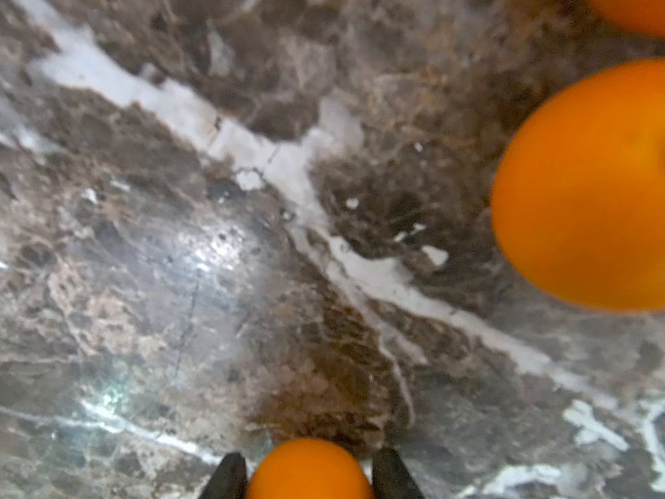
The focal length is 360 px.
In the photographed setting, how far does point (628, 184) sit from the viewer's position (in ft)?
0.15

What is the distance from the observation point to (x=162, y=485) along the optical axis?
106 millimetres

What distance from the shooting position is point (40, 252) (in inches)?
3.23

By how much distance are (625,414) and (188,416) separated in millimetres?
111

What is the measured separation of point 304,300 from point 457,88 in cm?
5.1

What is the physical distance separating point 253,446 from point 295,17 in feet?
0.32

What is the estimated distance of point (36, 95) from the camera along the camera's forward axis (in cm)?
7.1

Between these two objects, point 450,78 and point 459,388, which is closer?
point 450,78

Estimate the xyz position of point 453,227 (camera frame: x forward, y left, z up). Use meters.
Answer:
(0.077, -0.025, 0.004)

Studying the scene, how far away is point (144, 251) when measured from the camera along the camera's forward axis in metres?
0.08

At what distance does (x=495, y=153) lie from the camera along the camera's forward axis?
0.238 ft

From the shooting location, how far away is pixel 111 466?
0.10 m

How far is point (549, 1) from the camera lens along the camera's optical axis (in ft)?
0.21

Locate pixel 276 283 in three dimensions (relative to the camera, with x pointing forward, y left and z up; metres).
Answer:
(0.083, 0.013, -0.007)

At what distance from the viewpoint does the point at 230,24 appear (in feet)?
0.22

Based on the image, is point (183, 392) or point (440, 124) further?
point (183, 392)

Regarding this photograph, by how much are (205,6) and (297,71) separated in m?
0.02

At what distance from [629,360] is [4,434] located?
17.1cm

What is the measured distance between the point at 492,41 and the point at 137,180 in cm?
7.3

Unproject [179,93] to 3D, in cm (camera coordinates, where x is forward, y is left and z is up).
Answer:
(7.0, 3.0, 2.8)
